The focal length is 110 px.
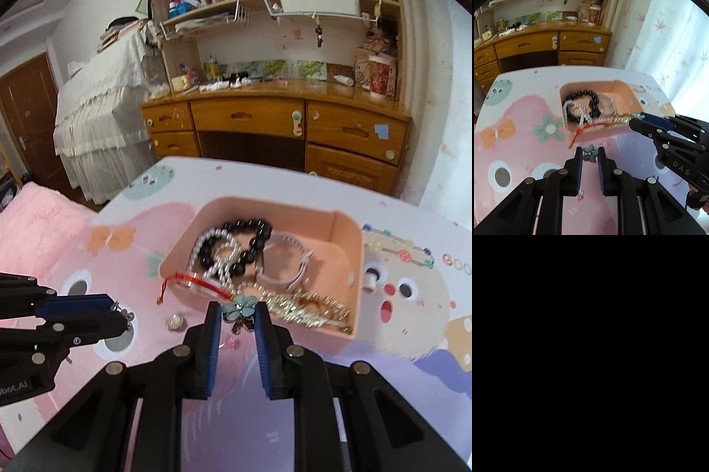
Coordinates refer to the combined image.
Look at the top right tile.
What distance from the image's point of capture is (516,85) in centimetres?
27.3

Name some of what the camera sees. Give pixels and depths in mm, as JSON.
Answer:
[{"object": "peach-pink box", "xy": [623, 94], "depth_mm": 294}, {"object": "wooden desk", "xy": [552, 47], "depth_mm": 605}, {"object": "table", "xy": [516, 144], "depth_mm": 187}]

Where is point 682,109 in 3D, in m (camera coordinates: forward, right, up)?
(0.311, 0.341, 0.033)

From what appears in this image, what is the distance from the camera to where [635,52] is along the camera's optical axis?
419 millimetres

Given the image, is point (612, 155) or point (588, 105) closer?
point (612, 155)

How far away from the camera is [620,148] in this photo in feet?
0.740

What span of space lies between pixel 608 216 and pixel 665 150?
0.550 feet

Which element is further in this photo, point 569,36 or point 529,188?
point 569,36

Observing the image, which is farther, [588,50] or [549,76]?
[588,50]

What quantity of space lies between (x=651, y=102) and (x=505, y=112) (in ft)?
1.419

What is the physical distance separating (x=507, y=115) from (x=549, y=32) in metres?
0.607

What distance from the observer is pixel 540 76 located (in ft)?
1.007

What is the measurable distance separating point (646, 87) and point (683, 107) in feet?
0.542

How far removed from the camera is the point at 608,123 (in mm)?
190

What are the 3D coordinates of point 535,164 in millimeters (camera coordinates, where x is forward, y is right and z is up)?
(176, -105, -88)

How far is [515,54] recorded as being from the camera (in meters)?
0.563

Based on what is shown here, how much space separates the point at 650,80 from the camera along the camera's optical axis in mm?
416

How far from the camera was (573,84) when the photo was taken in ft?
0.810
